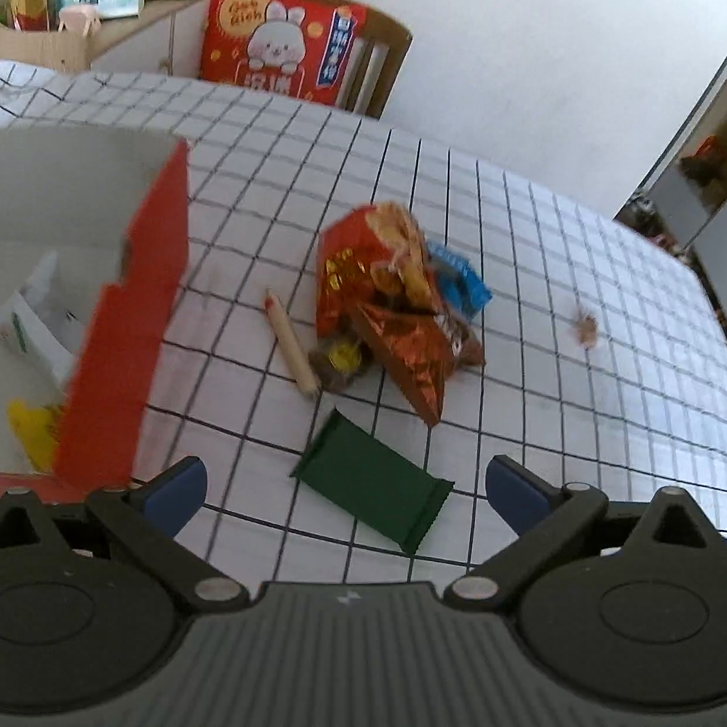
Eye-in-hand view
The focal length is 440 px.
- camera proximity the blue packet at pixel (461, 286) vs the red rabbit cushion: The blue packet
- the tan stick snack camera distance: 28.0 cm
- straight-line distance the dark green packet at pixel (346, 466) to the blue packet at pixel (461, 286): 15.9 cm
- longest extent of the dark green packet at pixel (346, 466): 8.6 cm
